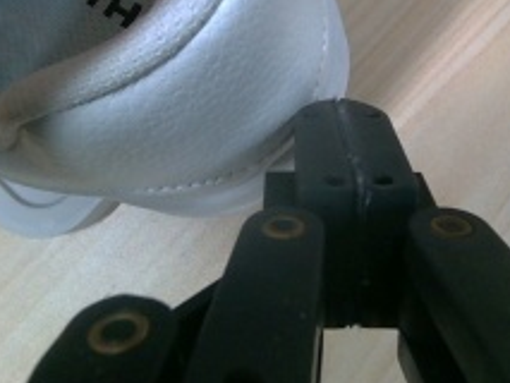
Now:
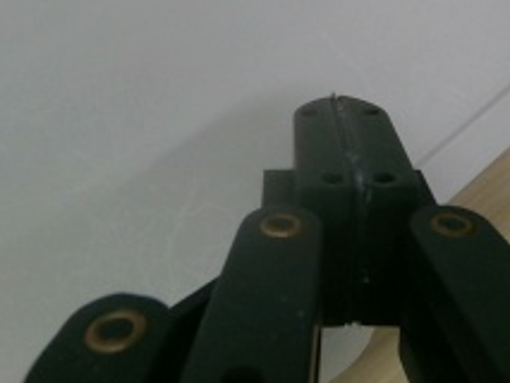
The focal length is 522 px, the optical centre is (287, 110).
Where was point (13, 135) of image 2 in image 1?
out of view
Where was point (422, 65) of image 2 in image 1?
out of view
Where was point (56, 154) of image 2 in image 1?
out of view
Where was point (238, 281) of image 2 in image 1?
on the gripper
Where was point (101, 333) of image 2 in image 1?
on the gripper
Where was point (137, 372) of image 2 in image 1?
on the gripper
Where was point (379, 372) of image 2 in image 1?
hidden
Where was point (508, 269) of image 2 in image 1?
on the gripper
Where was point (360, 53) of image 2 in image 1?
out of view
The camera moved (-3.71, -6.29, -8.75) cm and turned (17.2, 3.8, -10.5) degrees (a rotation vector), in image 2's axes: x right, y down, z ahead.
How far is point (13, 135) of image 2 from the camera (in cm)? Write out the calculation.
In image 1: out of view, so can't triangulate
Depth ≈ 11.9 cm
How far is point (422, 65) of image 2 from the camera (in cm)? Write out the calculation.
In image 1: out of view, so can't triangulate
Depth ≈ 13.2 cm
